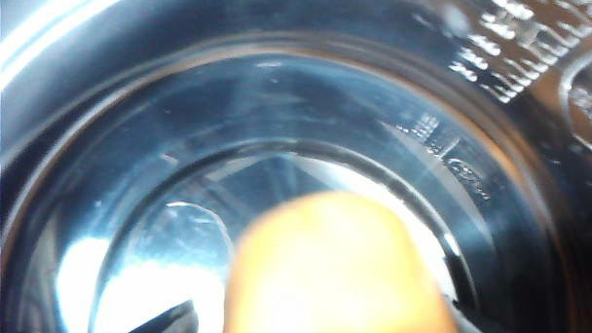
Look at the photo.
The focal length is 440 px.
Q1. Guess how far the orange-brown potato is from the lens. No need to be exact. Tell me briefly.
A1. Somewhere near 84 millimeters.

